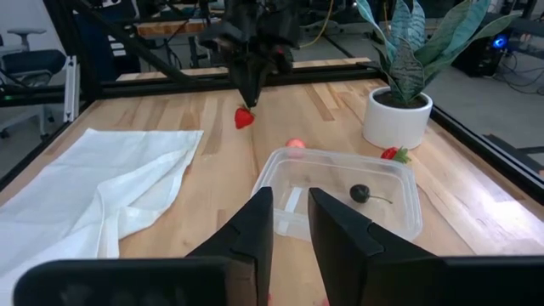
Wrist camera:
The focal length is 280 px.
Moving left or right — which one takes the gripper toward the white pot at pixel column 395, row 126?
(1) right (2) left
1
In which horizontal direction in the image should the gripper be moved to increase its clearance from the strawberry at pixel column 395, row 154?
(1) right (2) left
2
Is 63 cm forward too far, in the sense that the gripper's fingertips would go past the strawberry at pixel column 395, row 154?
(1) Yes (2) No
1
